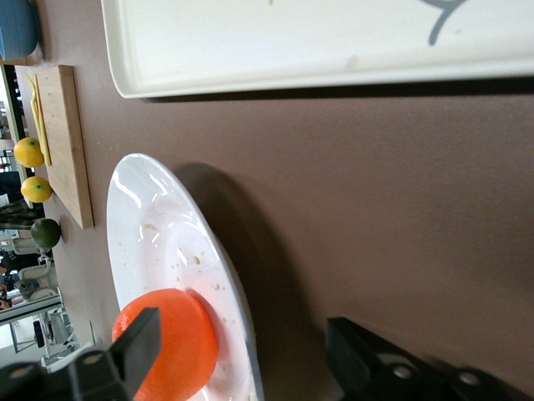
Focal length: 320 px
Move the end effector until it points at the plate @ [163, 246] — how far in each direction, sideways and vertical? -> Left by 2.7 in and up by 0.7 in.
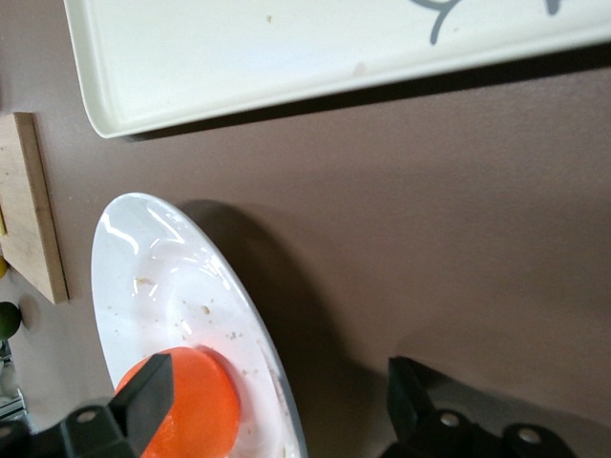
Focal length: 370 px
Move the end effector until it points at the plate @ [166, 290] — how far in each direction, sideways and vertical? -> Left by 3.1 in and up by 0.5 in.
